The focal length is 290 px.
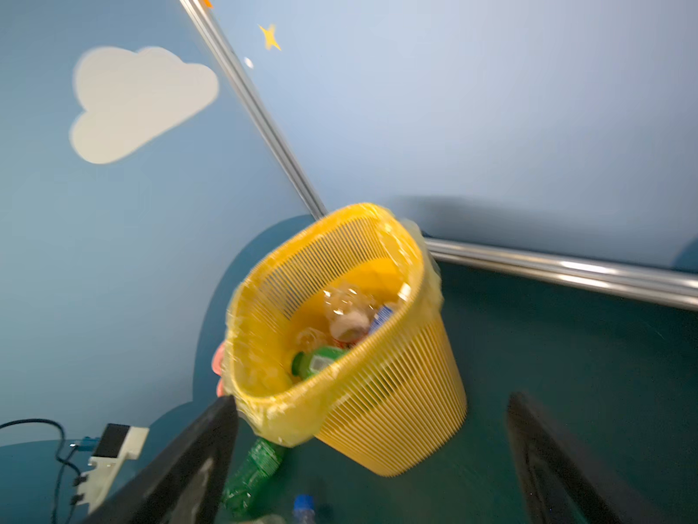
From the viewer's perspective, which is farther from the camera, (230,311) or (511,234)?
(511,234)

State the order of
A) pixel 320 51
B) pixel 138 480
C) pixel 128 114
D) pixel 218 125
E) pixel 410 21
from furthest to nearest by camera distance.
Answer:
pixel 218 125 > pixel 128 114 > pixel 320 51 > pixel 410 21 > pixel 138 480

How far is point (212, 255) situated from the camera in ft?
2.395

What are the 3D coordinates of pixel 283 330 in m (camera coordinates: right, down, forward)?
(-0.100, 0.098, 0.476)

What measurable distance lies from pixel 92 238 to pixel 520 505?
2.627 feet

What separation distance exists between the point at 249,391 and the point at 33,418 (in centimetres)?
56.2

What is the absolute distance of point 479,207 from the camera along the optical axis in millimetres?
531

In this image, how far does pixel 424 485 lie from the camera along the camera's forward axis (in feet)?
1.445

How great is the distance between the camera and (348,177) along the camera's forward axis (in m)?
0.706

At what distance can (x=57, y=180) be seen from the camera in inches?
21.27

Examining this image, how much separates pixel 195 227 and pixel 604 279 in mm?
791

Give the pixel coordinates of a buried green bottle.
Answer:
[316, 362]

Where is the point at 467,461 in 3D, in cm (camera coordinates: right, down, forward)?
(17.1, 26.6, 43.5)

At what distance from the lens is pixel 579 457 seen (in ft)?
0.220

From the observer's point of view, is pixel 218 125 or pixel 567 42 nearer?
pixel 567 42

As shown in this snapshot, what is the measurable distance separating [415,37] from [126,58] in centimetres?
55.6

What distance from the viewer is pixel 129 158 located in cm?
59.7

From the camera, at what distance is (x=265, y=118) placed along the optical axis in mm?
730
